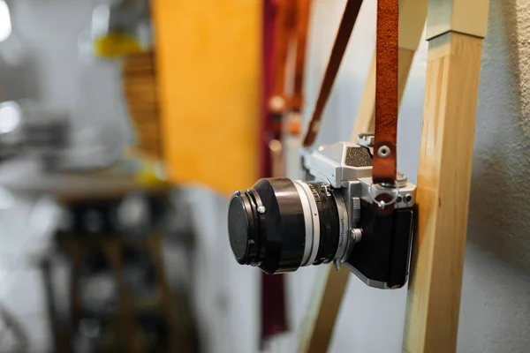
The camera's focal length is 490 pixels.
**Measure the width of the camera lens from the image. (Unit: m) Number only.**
0.065

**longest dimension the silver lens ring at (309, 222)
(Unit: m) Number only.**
0.058

